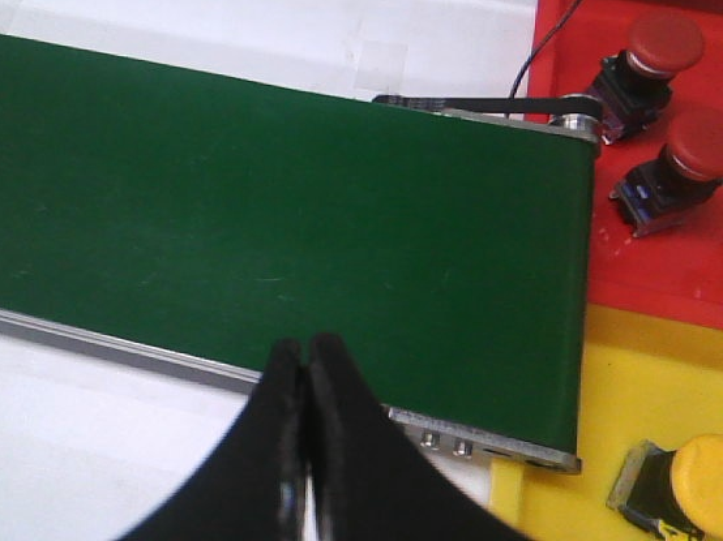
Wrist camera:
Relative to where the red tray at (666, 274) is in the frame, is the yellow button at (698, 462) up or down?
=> Down.
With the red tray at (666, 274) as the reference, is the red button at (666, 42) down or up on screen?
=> Up.
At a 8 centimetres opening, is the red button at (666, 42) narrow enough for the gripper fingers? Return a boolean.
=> True
